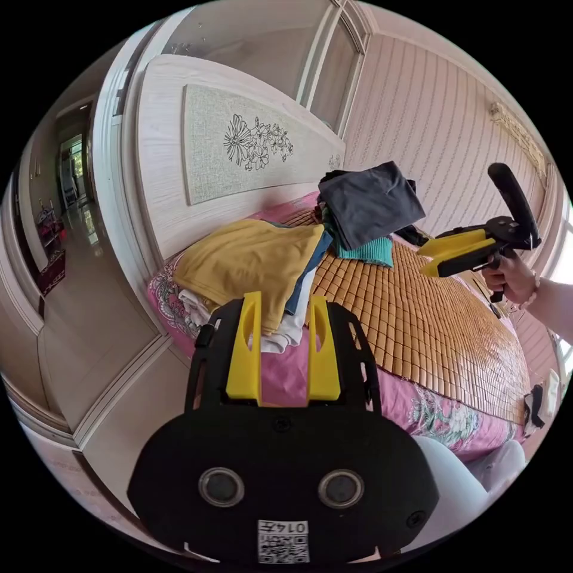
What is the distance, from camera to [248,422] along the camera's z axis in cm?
4.5

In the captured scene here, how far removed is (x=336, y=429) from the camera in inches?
1.71

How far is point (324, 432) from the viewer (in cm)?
4.3

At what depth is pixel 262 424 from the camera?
4.5 centimetres

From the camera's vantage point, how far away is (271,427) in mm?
45
